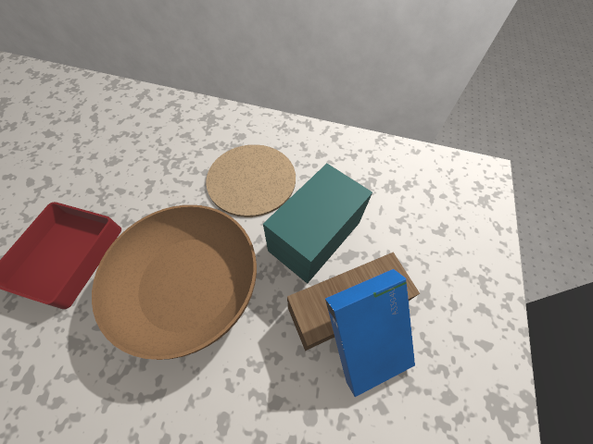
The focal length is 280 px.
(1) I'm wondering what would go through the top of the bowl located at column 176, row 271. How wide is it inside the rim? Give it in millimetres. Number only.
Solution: 126
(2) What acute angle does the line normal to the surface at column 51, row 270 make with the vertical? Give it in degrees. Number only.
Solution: 0
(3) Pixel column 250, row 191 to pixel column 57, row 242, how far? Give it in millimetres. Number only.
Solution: 197
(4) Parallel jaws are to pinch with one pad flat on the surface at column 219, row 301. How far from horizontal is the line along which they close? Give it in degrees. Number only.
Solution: 90
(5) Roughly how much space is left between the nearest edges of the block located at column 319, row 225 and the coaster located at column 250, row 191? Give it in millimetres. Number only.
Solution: 25
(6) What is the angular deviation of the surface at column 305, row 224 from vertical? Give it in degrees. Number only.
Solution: 90
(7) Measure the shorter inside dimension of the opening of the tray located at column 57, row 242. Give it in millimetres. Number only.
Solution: 66
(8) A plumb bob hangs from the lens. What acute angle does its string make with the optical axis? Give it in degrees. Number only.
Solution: 29
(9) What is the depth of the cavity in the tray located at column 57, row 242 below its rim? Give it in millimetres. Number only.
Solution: 18
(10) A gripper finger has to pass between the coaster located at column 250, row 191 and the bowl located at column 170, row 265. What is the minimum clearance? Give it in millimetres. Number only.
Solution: 27
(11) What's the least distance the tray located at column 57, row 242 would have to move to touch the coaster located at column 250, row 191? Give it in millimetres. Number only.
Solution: 94
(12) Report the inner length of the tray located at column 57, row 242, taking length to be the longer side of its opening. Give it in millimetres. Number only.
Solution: 84
